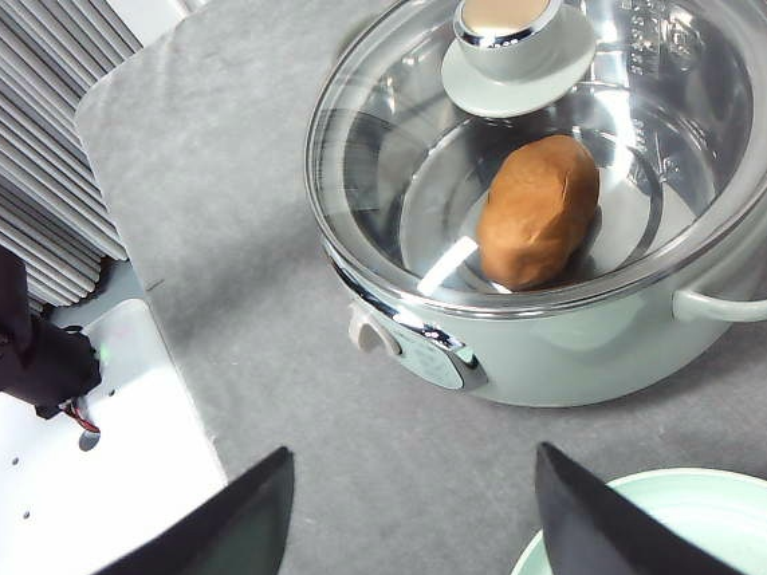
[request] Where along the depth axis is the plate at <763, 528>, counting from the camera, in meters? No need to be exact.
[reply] Around 0.30 m.
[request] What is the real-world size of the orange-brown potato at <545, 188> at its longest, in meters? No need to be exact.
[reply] 0.09 m end to end.
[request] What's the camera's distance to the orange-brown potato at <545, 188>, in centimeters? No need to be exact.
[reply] 32 cm, roughly.
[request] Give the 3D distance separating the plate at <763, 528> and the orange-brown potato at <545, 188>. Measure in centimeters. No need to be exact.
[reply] 20 cm or so.
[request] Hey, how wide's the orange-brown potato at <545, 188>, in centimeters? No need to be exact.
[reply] Maybe 6 cm.
